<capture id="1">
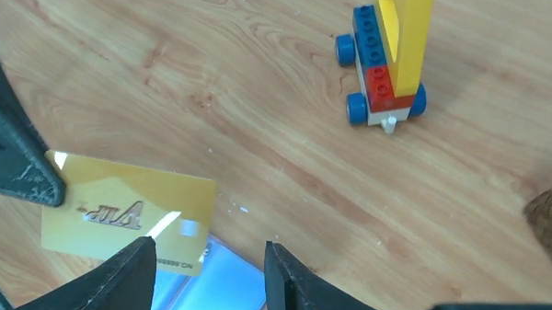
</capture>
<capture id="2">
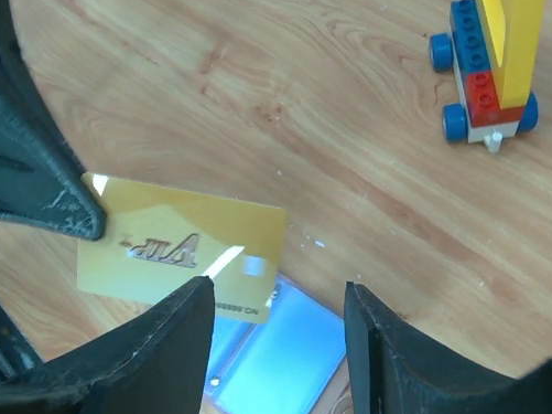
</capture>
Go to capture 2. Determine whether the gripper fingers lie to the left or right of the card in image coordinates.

Right

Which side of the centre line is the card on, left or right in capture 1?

Left

